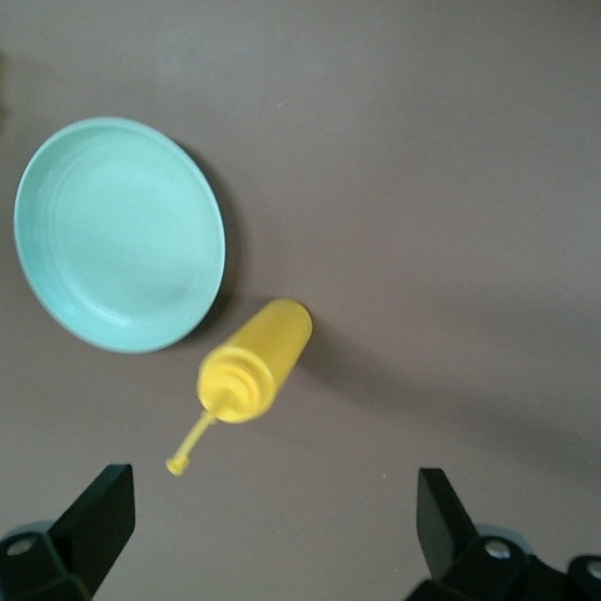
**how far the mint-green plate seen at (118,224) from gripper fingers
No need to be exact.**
34 cm

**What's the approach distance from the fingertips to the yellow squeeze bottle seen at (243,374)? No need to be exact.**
12 cm

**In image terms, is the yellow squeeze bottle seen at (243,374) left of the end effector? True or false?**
true

